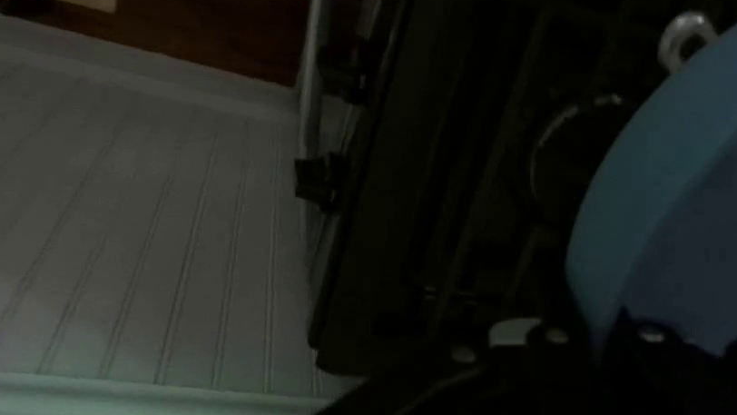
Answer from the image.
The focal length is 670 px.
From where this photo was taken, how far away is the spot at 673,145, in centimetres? 12.8 centimetres
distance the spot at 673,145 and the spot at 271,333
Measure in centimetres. 59.7 centimetres
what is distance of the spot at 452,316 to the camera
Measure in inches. 21.7 inches
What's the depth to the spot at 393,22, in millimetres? 414 millimetres
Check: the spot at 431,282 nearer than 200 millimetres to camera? no
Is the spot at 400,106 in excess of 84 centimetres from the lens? no
